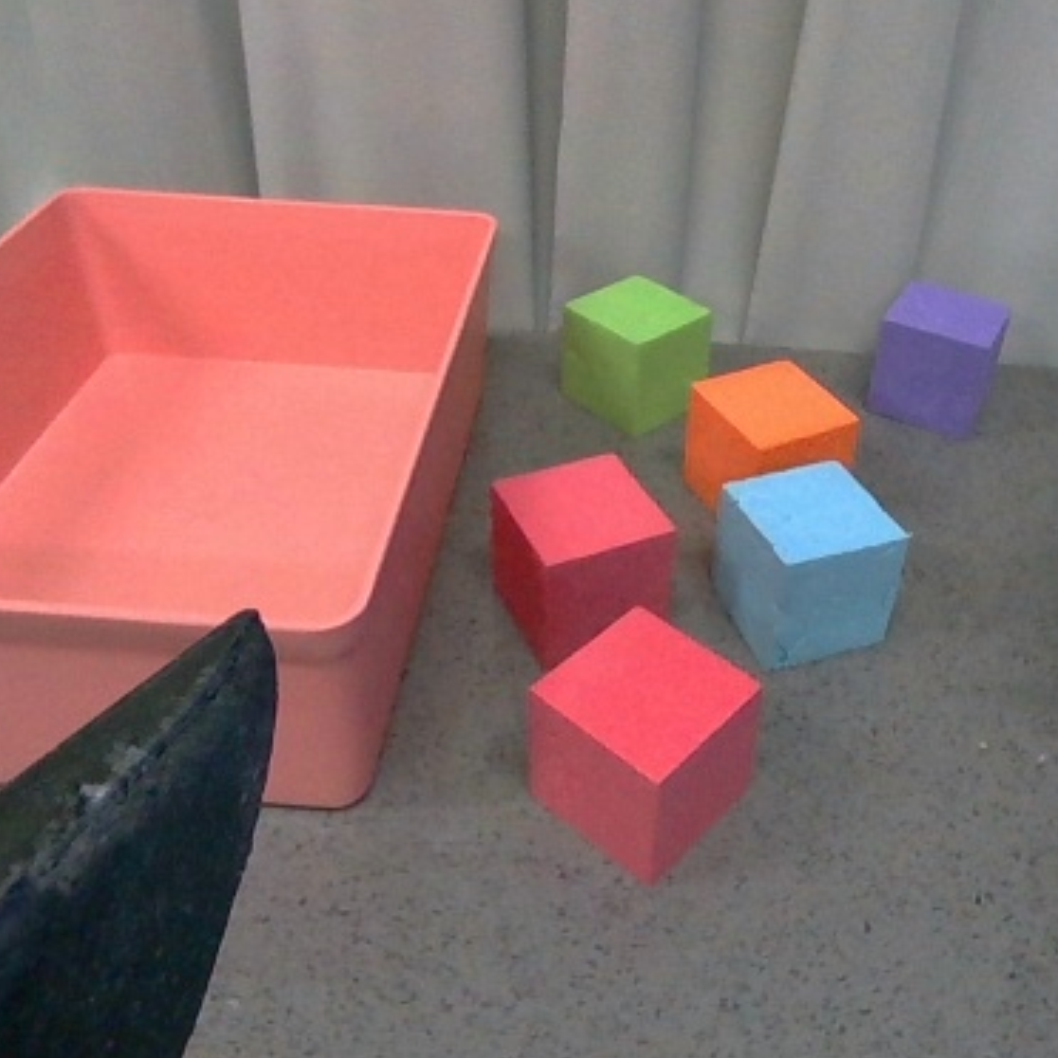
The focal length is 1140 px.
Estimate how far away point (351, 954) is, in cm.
37.1
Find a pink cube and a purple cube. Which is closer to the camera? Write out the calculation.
Pink cube: pixel (647, 718), depth ≈ 38.7 cm
Purple cube: pixel (942, 334), depth ≈ 62.9 cm
Depths: 38.7 < 62.9
Closer to the camera: pink cube
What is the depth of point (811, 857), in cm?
41.2
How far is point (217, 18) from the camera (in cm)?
65.2
